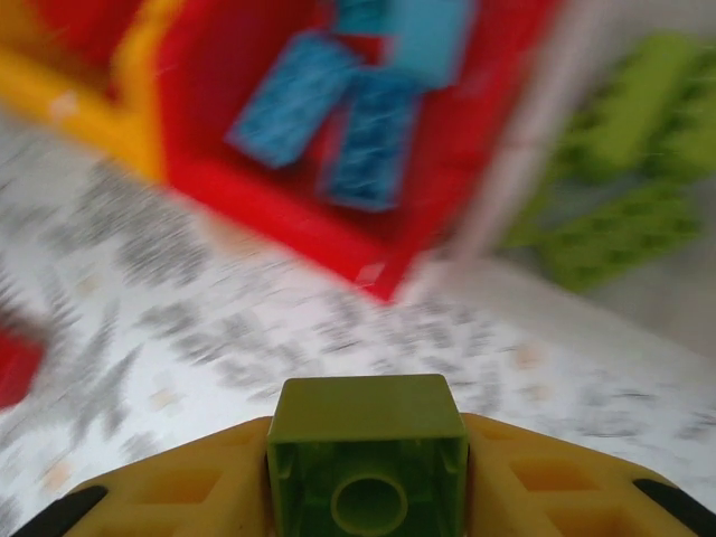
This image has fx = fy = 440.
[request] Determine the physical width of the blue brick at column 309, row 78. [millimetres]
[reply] 34 millimetres.
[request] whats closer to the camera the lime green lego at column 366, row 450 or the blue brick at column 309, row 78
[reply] The lime green lego.
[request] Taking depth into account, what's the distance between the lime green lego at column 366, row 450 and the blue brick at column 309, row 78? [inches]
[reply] 7.0 inches.
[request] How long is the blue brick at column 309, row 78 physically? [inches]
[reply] 2.7 inches.
